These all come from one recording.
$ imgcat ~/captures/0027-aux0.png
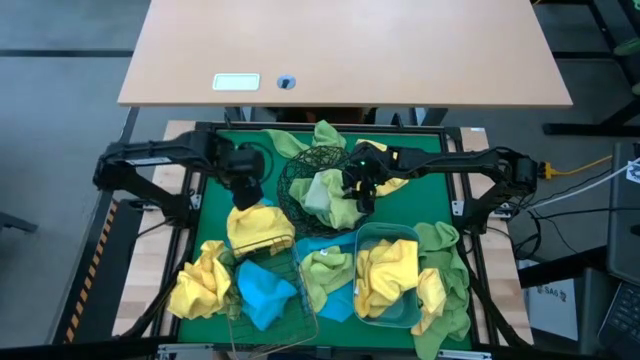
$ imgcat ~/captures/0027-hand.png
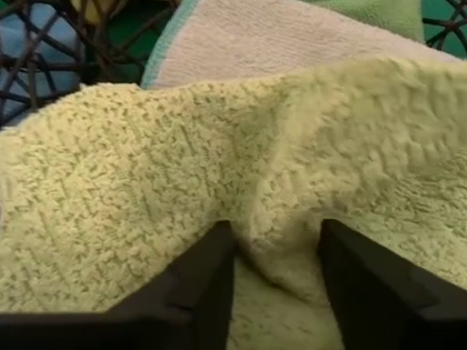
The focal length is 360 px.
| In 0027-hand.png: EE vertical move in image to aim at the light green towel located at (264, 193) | up |
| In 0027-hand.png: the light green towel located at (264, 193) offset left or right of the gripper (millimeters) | left by 4 |
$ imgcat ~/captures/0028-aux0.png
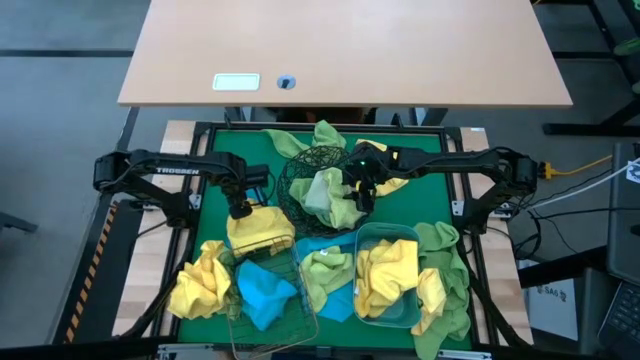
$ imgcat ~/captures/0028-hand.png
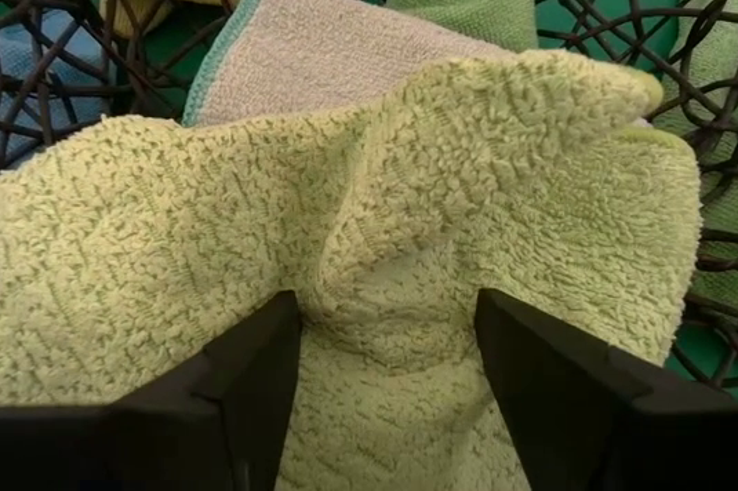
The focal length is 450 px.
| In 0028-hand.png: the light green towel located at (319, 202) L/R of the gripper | left |
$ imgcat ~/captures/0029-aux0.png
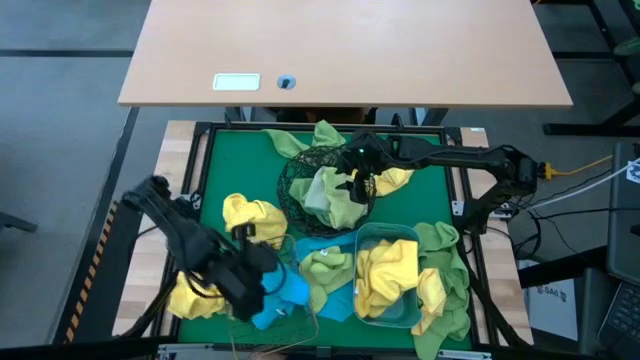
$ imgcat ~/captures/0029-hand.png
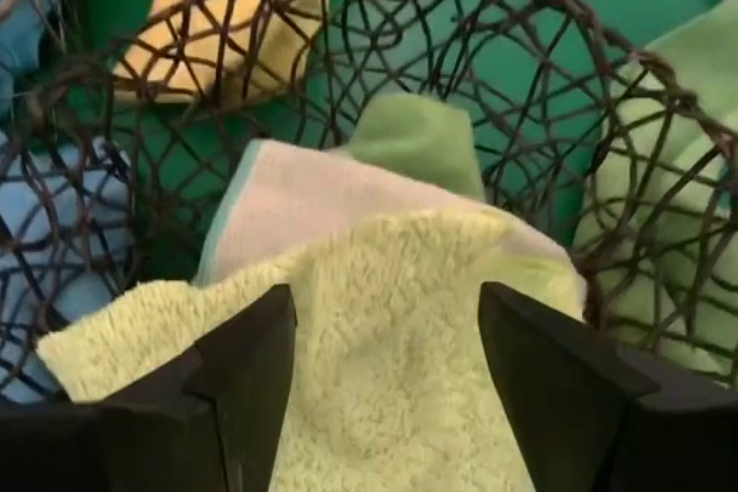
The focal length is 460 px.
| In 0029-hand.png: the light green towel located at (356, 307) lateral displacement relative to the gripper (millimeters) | left by 6 |
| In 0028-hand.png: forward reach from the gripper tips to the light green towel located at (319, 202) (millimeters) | 6 |
